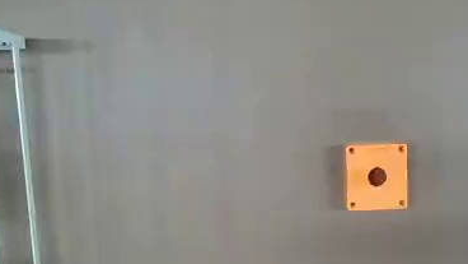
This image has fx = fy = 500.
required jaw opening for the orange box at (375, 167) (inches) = 2.8
